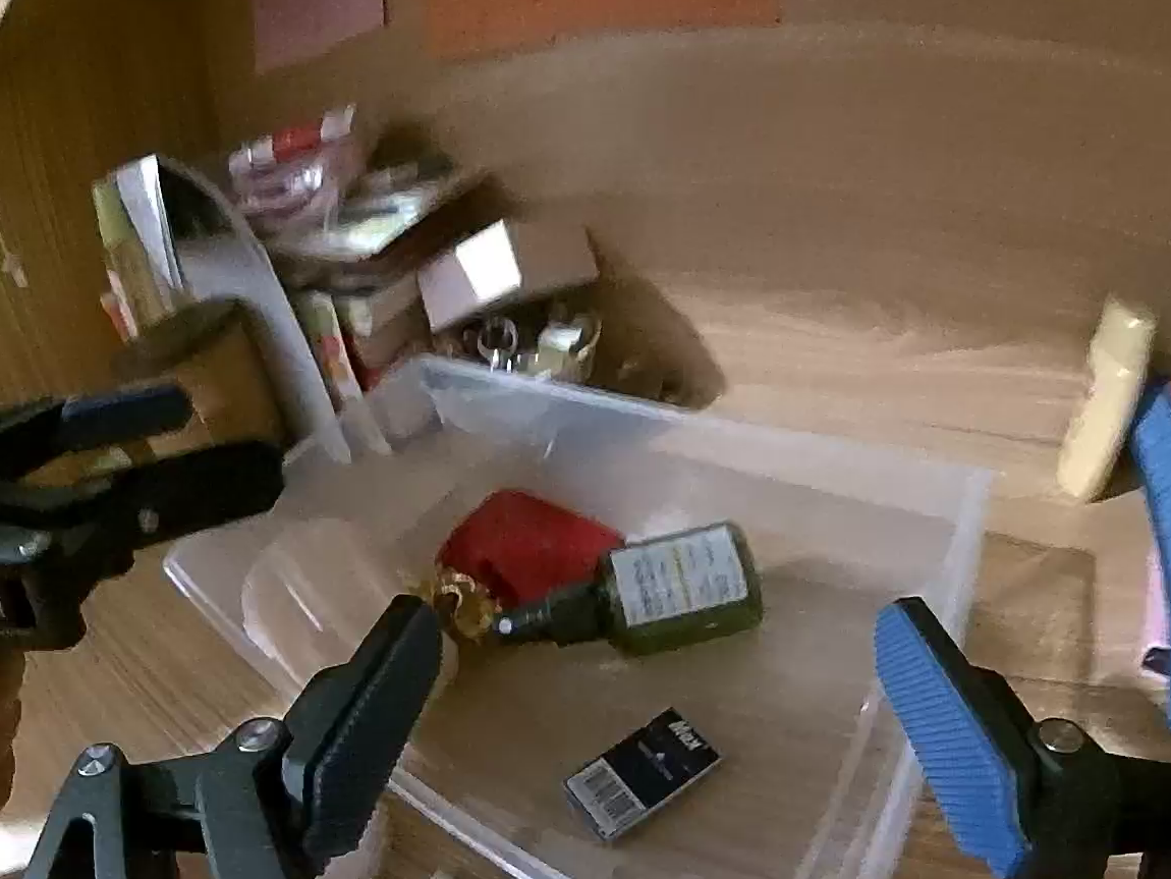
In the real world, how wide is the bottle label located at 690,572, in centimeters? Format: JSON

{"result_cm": 2.7}

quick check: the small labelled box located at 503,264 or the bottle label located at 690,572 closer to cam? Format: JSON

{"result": "bottle label"}

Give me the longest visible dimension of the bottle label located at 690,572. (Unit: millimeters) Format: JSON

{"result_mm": 43}

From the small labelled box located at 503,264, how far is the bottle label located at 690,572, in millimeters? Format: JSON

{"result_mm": 178}

